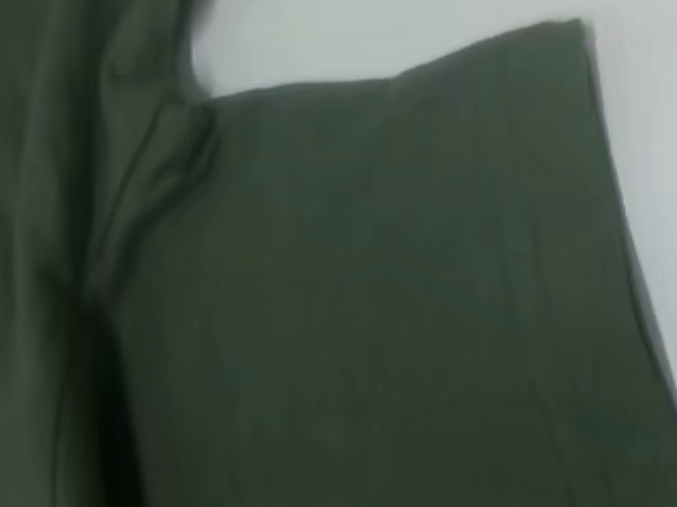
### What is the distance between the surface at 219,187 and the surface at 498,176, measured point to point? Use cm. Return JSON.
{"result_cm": 5.5}

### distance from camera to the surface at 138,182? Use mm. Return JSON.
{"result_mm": 261}

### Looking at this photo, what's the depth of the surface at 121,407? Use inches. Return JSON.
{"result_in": 9.8}

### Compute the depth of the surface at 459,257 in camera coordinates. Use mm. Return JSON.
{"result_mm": 237}

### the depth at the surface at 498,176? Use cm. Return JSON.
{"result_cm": 23.9}

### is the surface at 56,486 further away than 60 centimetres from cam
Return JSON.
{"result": false}

